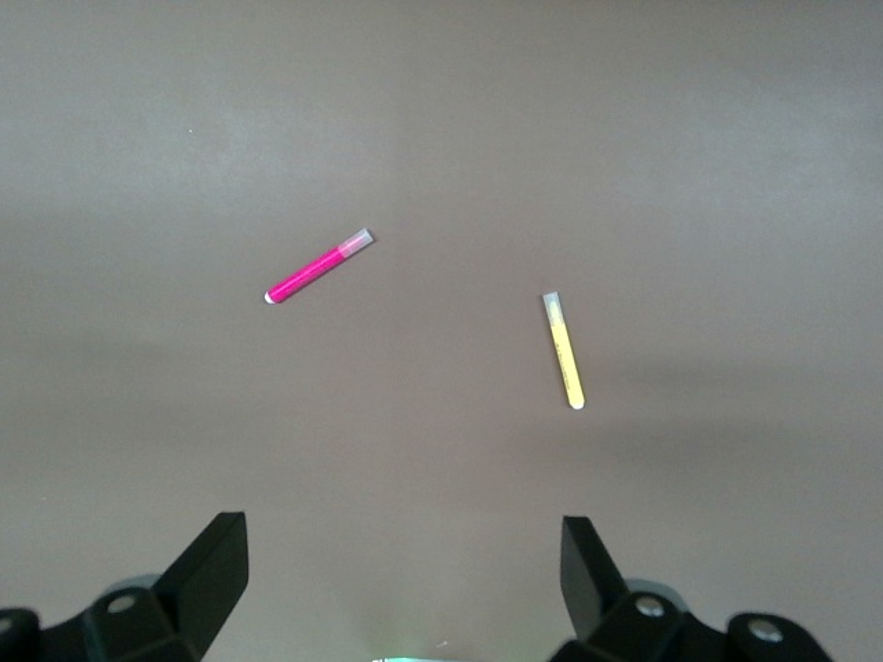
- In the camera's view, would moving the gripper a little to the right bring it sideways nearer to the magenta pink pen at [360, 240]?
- No
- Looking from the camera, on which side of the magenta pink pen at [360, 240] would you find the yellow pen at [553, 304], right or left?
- Right
